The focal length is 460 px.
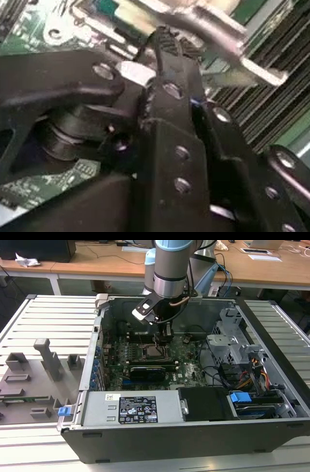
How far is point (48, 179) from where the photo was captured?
8.98 inches

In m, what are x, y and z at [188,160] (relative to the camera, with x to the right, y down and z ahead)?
(0.007, 0.009, 0.092)

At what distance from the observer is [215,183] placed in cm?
10.6

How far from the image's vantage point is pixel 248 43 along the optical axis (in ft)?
0.61

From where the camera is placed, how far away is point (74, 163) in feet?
0.36

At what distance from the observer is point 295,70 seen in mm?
195

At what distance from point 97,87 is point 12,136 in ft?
0.08

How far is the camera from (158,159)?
8.7 cm

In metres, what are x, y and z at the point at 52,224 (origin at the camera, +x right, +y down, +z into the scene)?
(-0.015, 0.016, 0.070)

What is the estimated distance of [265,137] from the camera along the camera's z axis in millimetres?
212

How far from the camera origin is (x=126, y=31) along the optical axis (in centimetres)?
17.9

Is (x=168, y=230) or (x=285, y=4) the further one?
(x=285, y=4)

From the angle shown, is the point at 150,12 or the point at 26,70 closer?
the point at 26,70

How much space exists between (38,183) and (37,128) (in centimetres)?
12.8

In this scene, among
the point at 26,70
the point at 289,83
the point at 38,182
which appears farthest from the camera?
the point at 38,182

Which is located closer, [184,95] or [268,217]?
[268,217]

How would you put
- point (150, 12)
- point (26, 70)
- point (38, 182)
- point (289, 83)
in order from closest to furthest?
point (26, 70), point (150, 12), point (289, 83), point (38, 182)

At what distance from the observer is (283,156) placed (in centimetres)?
12.3

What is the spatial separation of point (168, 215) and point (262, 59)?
130 mm

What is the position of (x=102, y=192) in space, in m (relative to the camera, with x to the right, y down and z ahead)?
(-0.009, 0.013, 0.081)

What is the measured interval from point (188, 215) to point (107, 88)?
0.04 meters
